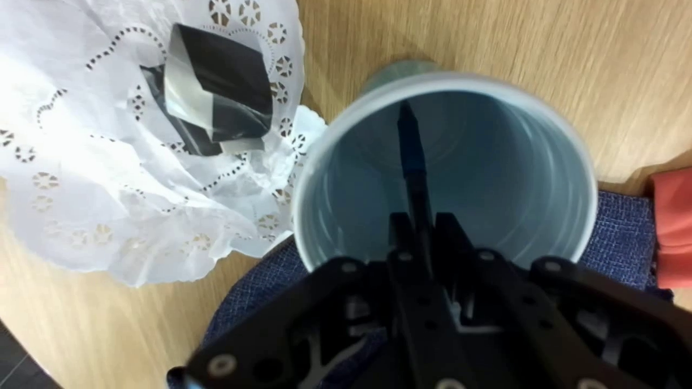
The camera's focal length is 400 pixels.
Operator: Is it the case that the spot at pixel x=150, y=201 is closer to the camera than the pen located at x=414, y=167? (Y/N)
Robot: N.
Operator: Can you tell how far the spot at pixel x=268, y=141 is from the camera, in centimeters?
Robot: 22.3 centimeters or so.
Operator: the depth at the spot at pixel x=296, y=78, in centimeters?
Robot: That's 22.0 centimeters.
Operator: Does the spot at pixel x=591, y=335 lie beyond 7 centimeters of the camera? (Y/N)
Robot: Y.
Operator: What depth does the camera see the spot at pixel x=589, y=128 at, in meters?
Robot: It's about 0.244 meters away.
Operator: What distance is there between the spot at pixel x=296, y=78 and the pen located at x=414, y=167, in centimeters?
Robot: Roughly 8.8 centimeters in a straight line.
